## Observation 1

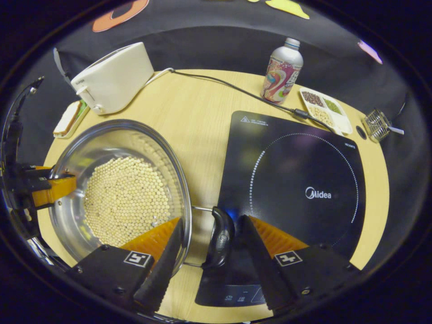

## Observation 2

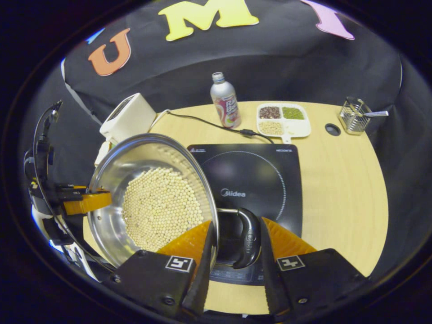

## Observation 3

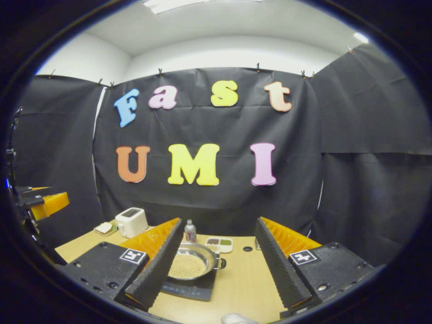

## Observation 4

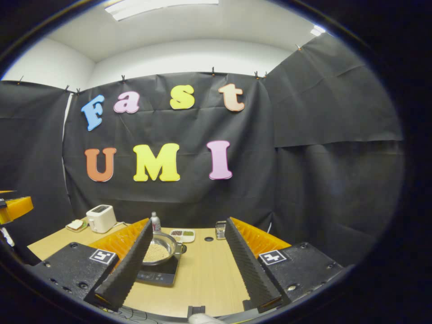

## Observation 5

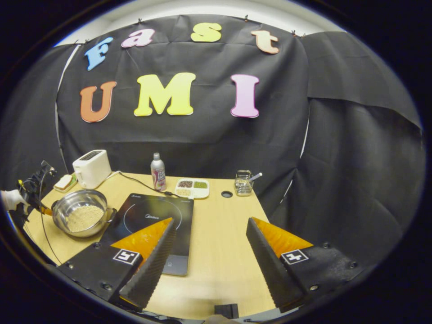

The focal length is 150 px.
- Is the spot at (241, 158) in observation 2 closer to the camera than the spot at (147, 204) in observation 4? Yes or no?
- Yes
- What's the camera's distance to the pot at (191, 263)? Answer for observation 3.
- 0.490 metres
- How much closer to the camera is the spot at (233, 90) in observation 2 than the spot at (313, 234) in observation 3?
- 0.431 metres
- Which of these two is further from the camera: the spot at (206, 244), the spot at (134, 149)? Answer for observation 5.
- The spot at (134, 149)
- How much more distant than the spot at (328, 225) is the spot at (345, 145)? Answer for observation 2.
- 0.076 metres
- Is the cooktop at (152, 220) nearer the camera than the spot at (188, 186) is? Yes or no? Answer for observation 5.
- Yes
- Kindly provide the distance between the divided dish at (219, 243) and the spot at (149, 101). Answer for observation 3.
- 1.323 metres
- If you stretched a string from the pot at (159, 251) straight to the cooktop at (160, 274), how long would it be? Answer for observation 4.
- 0.181 metres
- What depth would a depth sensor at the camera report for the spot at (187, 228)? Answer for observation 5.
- 0.383 metres
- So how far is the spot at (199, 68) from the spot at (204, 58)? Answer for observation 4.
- 0.231 metres
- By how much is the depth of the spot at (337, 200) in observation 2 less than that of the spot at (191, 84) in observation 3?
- 0.827 metres
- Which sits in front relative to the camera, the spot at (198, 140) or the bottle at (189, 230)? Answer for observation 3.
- The bottle at (189, 230)
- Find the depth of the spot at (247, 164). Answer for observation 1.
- 0.186 metres
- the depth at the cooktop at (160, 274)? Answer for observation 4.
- 0.365 metres
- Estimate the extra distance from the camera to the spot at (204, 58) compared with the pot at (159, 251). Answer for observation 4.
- 0.671 metres
